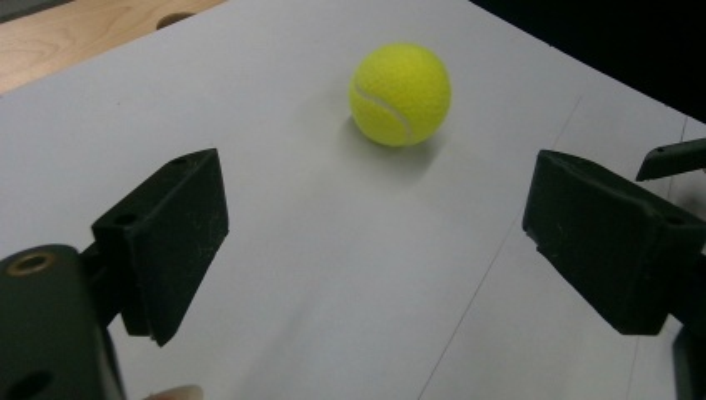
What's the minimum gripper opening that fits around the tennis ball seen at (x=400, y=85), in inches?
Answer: About 2.5 in across.
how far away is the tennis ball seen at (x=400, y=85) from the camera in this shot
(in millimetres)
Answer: 212 mm, roughly.
